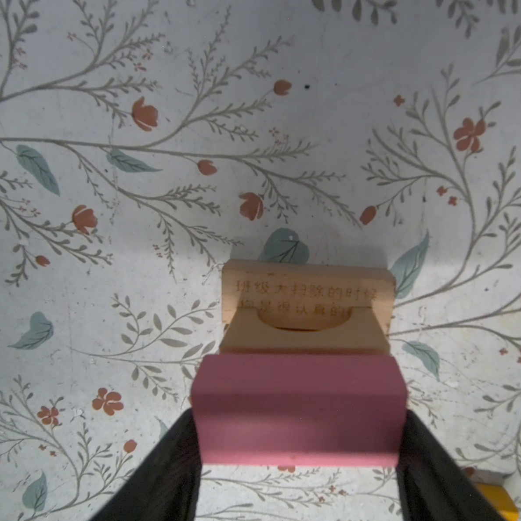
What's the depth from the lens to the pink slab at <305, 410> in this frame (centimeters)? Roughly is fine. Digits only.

8

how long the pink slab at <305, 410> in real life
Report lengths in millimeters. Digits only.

59

